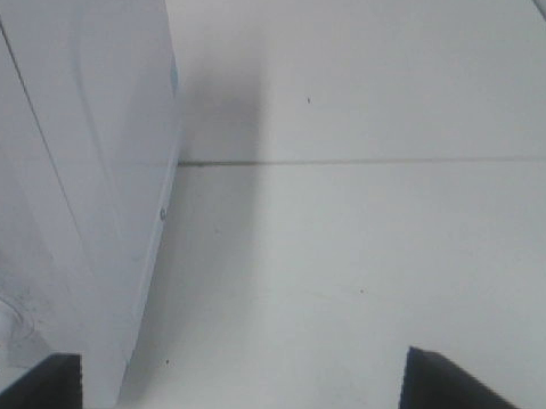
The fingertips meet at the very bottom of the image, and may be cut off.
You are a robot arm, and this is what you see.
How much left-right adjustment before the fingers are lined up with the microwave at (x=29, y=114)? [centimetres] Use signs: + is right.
-8.1
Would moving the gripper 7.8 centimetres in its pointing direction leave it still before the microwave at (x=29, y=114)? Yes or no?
Yes
